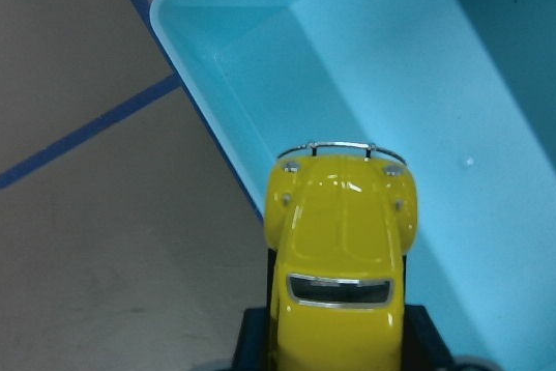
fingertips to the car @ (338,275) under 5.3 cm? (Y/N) Y
